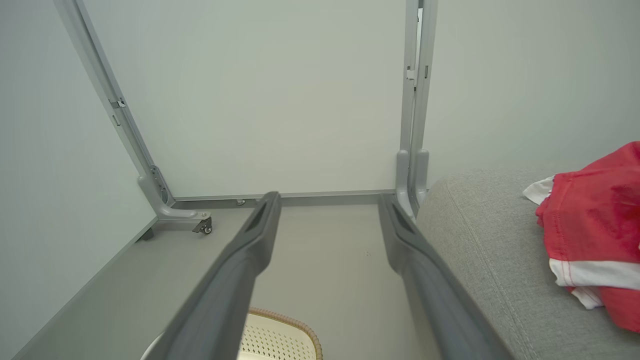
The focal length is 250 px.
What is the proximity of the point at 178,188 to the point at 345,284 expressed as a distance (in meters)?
0.796

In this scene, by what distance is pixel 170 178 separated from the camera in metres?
1.007

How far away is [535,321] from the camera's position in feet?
0.758

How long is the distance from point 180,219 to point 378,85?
856 millimetres

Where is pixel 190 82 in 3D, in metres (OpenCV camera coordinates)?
(-0.425, -0.319, 0.798)

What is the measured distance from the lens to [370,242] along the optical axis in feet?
2.623

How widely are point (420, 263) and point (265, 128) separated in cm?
83.5

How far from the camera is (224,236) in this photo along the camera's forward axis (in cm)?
91.5

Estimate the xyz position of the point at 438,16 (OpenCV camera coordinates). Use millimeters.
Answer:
(317, -435, 637)

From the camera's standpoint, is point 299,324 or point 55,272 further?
point 55,272

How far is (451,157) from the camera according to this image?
0.825 m

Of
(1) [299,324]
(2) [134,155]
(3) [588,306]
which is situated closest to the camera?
(3) [588,306]

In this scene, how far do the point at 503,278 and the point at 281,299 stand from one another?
54.2cm

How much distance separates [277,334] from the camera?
0.486m

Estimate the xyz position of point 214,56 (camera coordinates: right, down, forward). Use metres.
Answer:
(-0.323, -0.381, 0.749)

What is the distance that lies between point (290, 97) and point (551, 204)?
69.8 cm

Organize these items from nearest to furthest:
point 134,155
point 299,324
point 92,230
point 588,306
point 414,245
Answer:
point 414,245, point 588,306, point 299,324, point 92,230, point 134,155

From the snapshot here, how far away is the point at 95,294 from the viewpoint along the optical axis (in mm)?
753

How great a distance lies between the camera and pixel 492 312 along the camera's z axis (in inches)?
10.48

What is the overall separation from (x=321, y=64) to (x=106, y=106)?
2.264 feet

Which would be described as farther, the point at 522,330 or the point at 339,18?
the point at 339,18

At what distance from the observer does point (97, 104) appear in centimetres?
71.8

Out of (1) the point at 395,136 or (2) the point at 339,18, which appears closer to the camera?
(2) the point at 339,18
